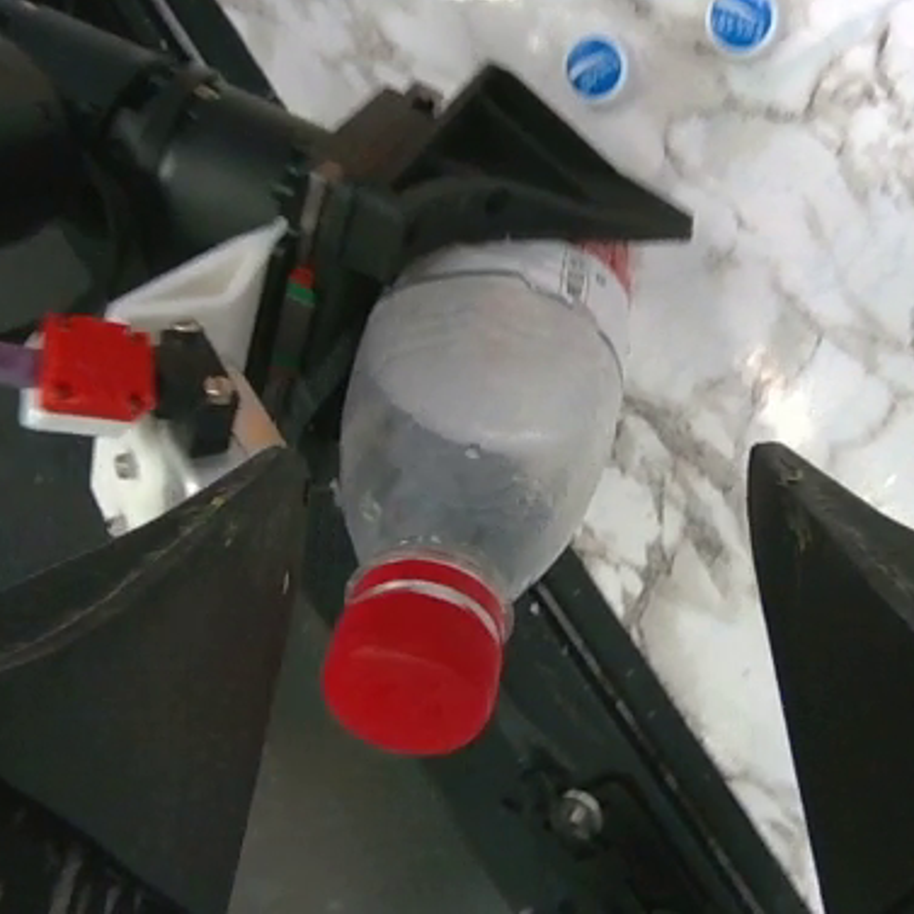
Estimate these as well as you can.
> Left or right: which lateral move takes the gripper away from the red cap @ x=415, y=658?
right
> If the gripper moves 1.9 centimeters forward, will its fingertips undershoot the bottle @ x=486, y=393?
yes
> What direction should the gripper shift laterally to get farther from the bottle?
right
> The red cap @ x=415, y=658 stays where it is. Does the bottle need to move up or down in the image to get there?
down
